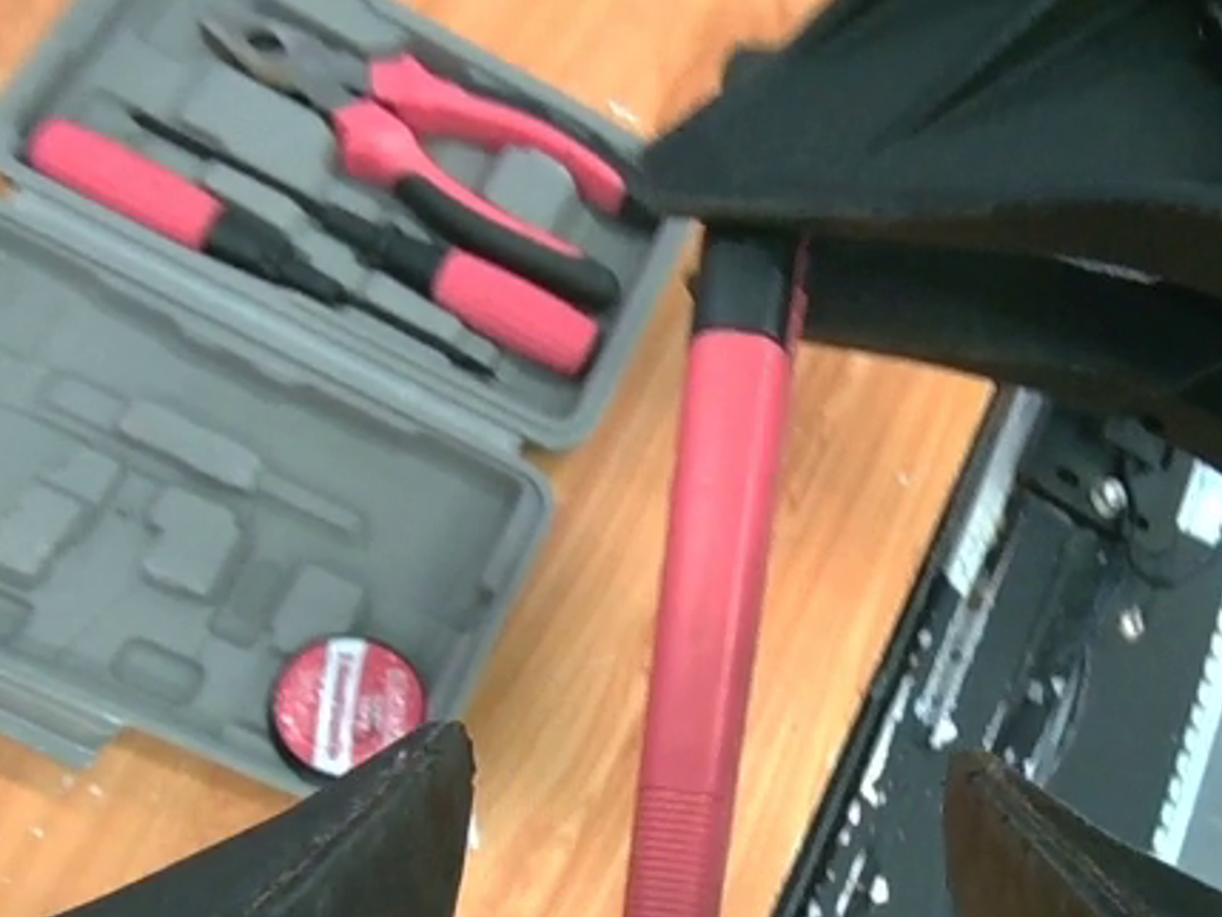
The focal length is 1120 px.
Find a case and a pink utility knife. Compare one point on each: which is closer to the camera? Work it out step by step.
Case: pixel (84, 454), depth ~ 32.1 cm
Pink utility knife: pixel (750, 280), depth ~ 16.3 cm
Comparison: 16.3 < 32.1
Answer: pink utility knife
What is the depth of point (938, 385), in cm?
43.7
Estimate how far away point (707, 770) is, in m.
0.151
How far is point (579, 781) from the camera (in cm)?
36.1
